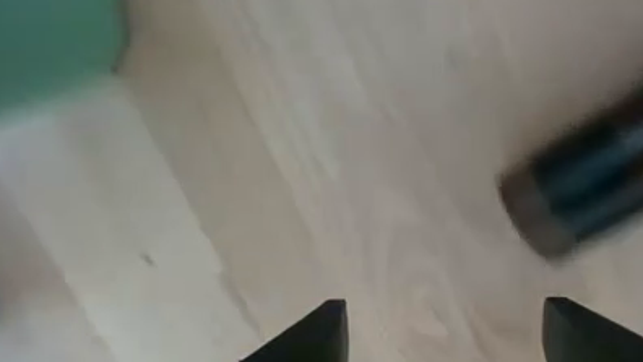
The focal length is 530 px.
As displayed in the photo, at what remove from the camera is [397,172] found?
19.2 cm

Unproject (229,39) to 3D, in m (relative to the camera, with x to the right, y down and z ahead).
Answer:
(-0.032, -0.050, 0.200)

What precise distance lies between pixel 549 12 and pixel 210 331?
19.9 centimetres

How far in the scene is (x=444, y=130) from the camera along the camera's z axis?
0.180 meters

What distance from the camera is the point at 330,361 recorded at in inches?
3.34

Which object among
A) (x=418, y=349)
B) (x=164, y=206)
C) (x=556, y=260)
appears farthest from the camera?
(x=164, y=206)

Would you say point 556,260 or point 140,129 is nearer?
point 556,260

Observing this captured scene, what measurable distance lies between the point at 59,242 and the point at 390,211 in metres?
0.168

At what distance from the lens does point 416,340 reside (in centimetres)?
21.2

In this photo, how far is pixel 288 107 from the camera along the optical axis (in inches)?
7.88

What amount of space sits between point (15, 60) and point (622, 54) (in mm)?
183

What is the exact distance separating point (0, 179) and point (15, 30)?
0.392 ft

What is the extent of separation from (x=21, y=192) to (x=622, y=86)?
260 mm

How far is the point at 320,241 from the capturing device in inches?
8.40

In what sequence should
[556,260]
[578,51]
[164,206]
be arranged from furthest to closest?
[164,206], [556,260], [578,51]

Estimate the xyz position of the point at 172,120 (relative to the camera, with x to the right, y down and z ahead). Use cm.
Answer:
(-5.8, -2.3, 22.1)

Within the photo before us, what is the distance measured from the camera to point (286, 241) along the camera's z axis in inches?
8.65

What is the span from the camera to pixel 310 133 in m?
0.200

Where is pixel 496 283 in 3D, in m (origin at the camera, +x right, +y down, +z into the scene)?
(0.066, 0.039, 0.190)

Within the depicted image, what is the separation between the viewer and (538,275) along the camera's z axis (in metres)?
0.183

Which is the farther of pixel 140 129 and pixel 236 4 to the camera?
pixel 140 129

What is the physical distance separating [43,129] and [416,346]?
18.7 cm

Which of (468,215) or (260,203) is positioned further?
(260,203)
